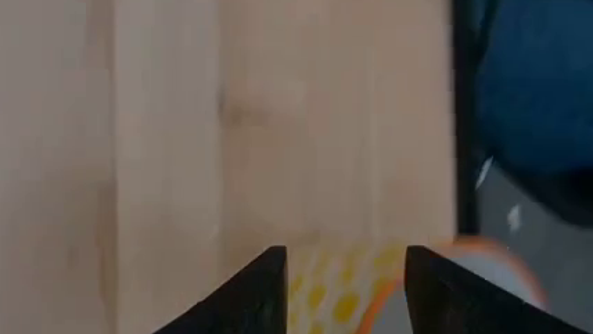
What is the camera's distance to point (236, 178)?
230mm

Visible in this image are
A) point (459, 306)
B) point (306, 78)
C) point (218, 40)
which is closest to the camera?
point (459, 306)

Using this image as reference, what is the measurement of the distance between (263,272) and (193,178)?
14.2cm

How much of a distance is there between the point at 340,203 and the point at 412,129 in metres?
0.070

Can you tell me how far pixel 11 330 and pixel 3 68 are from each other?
0.355 ft

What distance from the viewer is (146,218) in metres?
0.210

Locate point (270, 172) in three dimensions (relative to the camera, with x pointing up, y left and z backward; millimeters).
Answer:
(-3, 13, -239)

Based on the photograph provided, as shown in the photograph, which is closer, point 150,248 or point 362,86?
point 150,248

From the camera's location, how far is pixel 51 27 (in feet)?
0.652

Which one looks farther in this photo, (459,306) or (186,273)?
(186,273)

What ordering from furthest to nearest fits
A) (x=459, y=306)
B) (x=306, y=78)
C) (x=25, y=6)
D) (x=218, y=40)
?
(x=306, y=78)
(x=218, y=40)
(x=25, y=6)
(x=459, y=306)

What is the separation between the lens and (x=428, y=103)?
0.290m

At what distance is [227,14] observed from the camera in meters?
0.234

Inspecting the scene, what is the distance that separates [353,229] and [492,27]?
211mm

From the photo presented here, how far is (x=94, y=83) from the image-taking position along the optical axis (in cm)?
20.5

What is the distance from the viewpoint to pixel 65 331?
0.192 m

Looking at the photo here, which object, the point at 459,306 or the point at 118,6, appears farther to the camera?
the point at 118,6

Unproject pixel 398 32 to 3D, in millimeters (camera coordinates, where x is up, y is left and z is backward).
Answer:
(83, -64, -282)

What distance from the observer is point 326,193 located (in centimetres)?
25.2

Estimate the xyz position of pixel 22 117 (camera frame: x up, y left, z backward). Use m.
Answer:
(0.021, 0.115, -0.192)

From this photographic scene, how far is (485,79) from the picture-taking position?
39.0 cm

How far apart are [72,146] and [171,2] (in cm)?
8.3

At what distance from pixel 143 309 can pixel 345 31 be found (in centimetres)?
18.5
